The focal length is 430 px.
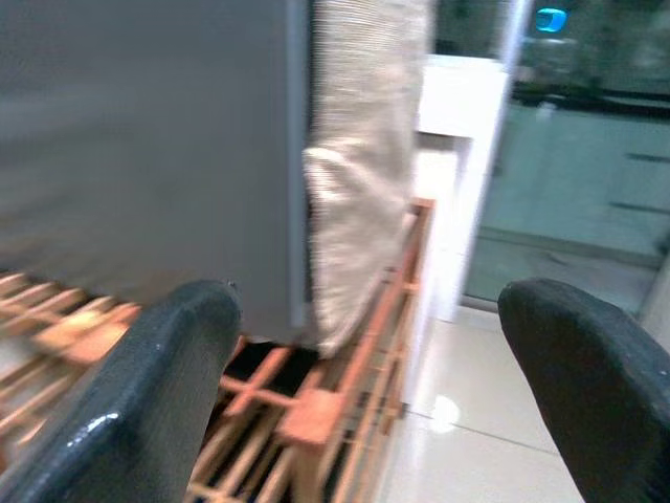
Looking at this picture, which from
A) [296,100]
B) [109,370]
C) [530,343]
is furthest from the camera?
[296,100]

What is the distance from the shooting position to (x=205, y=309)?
82 mm

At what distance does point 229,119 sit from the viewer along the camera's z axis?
0.950ft

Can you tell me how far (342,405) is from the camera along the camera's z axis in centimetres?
34.6

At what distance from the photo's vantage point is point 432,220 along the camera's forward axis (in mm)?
766

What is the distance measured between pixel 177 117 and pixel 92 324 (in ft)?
0.699

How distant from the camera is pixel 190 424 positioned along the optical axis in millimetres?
72

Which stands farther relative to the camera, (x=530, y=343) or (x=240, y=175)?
(x=240, y=175)

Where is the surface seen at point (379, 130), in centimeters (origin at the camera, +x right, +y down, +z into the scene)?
(2.8, -9.1, 31.2)

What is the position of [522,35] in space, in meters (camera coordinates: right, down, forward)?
(0.461, -0.557, 1.067)

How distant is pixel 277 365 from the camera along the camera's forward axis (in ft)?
1.184

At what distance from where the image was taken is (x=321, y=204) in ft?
0.960

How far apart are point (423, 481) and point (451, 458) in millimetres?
86

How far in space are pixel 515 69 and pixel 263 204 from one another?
3.423ft

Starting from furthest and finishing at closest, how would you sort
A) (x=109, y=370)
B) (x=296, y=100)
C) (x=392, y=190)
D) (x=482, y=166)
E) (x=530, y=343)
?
(x=482, y=166)
(x=392, y=190)
(x=296, y=100)
(x=530, y=343)
(x=109, y=370)

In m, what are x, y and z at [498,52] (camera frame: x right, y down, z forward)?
(0.396, -0.506, 1.057)

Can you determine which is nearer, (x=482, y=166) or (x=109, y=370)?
(x=109, y=370)

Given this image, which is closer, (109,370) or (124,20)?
(109,370)

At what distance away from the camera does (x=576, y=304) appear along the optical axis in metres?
0.080

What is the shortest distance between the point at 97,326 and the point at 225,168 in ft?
0.665

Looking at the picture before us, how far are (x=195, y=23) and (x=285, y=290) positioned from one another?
0.199 metres

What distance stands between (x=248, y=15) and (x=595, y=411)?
10.78 inches

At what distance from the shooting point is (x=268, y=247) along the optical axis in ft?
1.072
